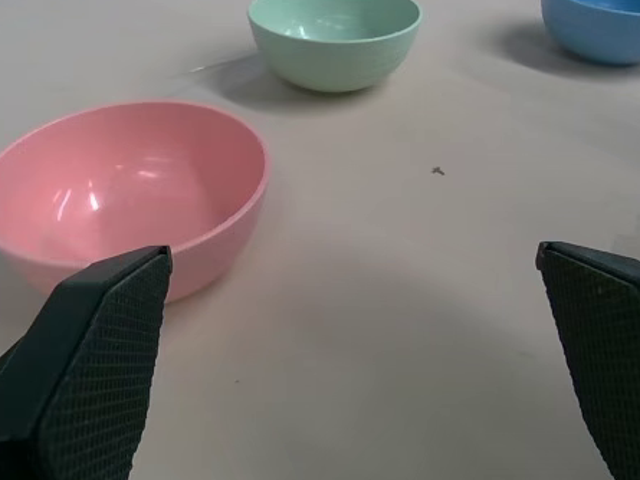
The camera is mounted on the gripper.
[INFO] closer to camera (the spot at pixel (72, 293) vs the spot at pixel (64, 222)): the spot at pixel (72, 293)
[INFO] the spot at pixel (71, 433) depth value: 6.2 cm
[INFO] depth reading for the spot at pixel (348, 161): 34.1 cm
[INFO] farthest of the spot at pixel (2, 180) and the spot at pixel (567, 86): the spot at pixel (567, 86)
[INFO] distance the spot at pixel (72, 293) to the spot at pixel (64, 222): 22.0 cm
